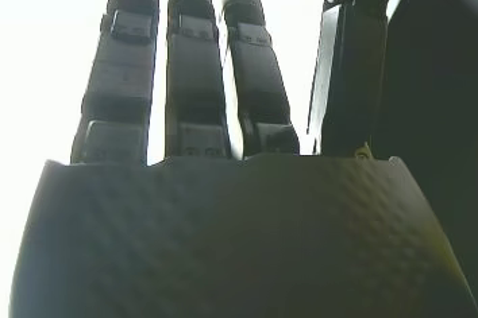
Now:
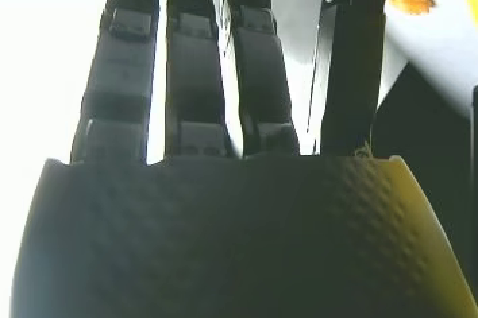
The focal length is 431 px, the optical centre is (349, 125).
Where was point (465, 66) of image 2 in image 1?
out of view
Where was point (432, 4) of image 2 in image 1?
out of view
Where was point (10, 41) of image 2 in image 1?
out of view
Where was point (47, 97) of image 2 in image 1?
out of view
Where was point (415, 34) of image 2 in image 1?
out of view
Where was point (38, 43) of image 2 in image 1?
out of view
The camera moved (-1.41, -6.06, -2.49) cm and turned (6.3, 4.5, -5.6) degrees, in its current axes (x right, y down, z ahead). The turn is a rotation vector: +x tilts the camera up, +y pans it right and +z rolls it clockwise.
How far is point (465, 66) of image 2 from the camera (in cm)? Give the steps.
Same point in image 1: out of view, so can't triangulate
Depth by eye ≈ 43.3 cm
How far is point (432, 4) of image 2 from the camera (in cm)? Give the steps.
Same point in image 1: out of view, so can't triangulate
Depth by eye ≈ 30.6 cm
